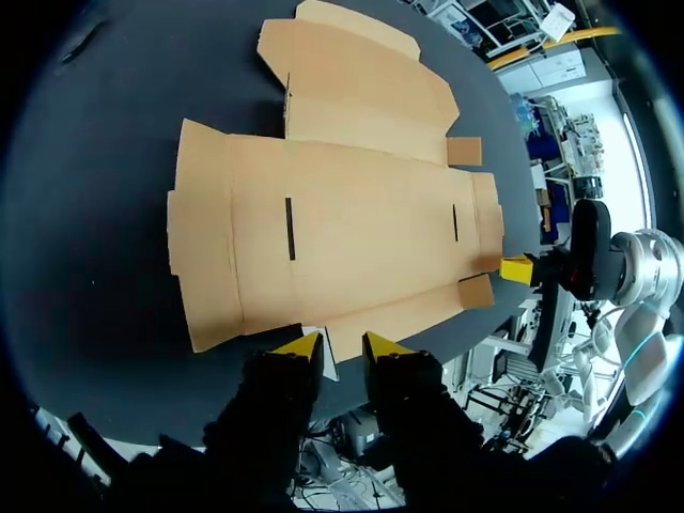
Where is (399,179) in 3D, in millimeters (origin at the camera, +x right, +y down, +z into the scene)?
(52, -67, 199)

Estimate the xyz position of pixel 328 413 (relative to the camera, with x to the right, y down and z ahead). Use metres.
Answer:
(-0.014, 0.150, 0.169)

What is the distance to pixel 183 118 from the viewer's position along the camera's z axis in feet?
0.371

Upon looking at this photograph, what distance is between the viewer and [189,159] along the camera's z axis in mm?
98

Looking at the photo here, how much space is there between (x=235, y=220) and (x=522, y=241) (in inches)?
19.91

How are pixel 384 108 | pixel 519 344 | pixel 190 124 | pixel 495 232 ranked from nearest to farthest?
1. pixel 190 124
2. pixel 384 108
3. pixel 495 232
4. pixel 519 344

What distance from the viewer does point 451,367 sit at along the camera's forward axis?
4.810ft

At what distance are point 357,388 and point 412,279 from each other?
0.381 feet

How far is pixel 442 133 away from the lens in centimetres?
23.4

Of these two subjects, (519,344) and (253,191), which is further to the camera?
(519,344)

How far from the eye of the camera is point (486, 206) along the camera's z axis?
0.252 metres

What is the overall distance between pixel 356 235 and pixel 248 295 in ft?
0.305

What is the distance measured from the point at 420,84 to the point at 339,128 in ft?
0.530

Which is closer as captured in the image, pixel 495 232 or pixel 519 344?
pixel 495 232

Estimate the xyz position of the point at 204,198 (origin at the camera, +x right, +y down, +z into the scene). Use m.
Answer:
(-0.081, -0.030, 0.111)

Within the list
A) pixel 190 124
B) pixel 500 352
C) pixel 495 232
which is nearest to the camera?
pixel 190 124

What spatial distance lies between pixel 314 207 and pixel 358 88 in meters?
0.133

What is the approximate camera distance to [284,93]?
14.8 centimetres

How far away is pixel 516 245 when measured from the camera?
34.9cm

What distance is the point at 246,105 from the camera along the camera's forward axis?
5.34 inches

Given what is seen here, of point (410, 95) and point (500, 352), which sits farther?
point (500, 352)

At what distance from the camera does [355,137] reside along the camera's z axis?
0.582 ft

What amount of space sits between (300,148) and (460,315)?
259 mm
